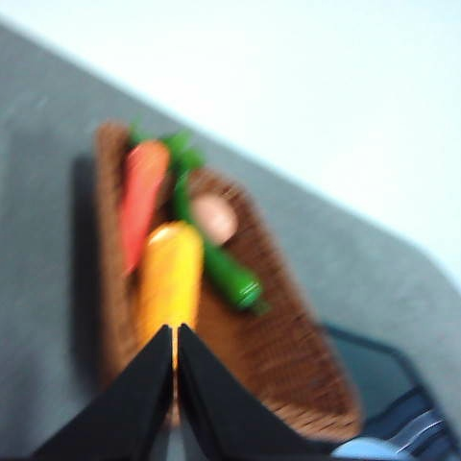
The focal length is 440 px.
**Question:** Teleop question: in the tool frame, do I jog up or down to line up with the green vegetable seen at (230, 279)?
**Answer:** down

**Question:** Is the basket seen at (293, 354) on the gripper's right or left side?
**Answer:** right

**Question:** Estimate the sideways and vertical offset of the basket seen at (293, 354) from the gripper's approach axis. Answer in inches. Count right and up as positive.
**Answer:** 3.7, -5.7

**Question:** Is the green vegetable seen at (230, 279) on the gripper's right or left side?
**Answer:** right

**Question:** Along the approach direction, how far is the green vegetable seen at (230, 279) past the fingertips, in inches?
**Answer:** 9.8

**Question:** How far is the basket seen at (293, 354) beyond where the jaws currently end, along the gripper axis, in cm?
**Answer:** 19.0

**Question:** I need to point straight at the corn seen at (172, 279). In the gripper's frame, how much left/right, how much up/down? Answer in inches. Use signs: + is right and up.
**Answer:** -0.1, -2.7

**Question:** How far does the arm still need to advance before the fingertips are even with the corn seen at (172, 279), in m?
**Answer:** 0.170

